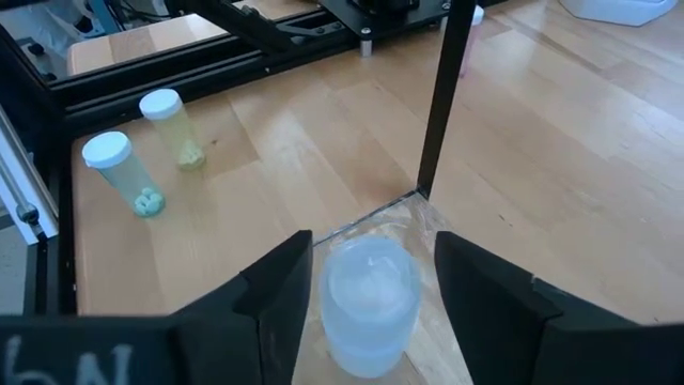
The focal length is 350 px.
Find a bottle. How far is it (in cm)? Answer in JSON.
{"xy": [108, 154], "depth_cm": 21.3}
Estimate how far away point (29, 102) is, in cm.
27.1
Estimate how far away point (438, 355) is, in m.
0.185
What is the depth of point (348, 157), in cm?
28.5
